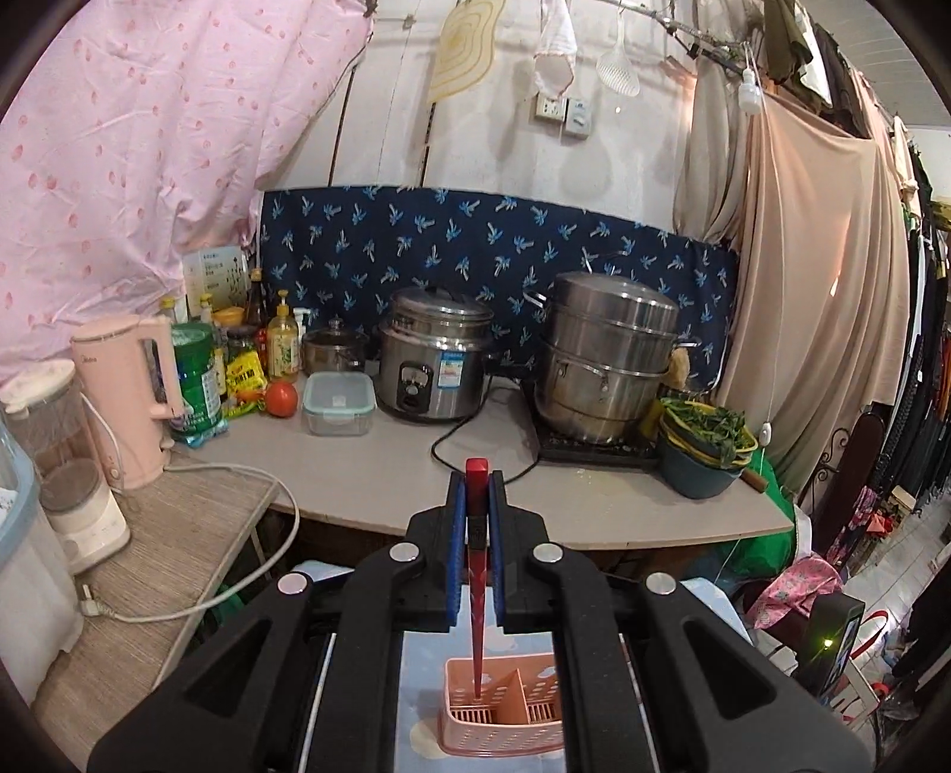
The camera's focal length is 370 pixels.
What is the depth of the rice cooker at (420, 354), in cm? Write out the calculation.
True size ≈ 22.0 cm
Opposite edges: (382, 349), (484, 363)
Size in the image = √((484 − 382)² + (363 − 349)²) = 103 px
Distance from the camera = focal length × true size / size in the image = 370 × 22.0 / 103 = 79.0 cm
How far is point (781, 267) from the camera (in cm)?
74.5
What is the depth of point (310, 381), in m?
0.742
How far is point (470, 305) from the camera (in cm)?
76.2
